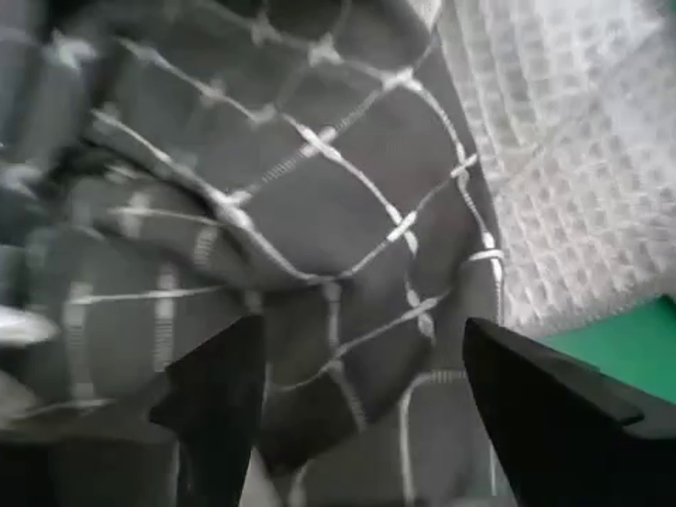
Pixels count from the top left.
Distance, please: fingertips to the dark grey checked towel near column 278, row 211.
1.5 in
